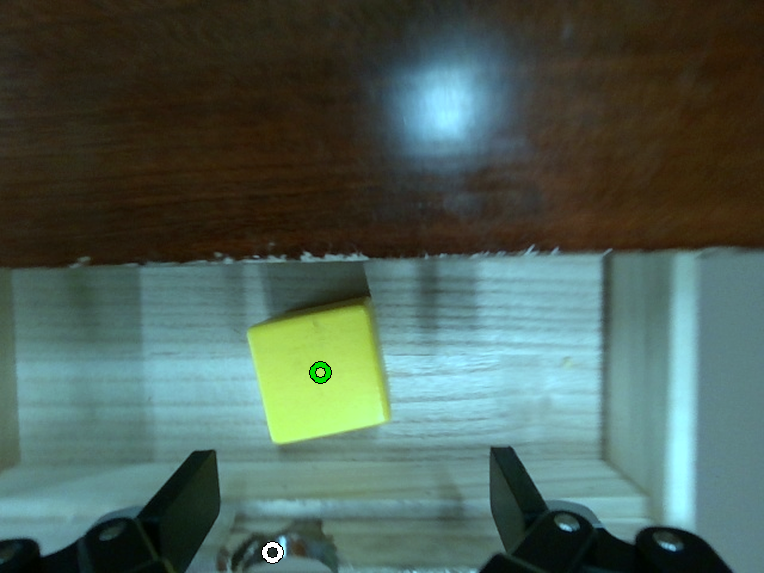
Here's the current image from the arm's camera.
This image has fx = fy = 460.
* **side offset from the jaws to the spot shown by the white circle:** 3 centimeters to the left
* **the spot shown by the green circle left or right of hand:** left
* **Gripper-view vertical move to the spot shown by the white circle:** down
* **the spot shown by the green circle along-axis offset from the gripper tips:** 2 centimeters
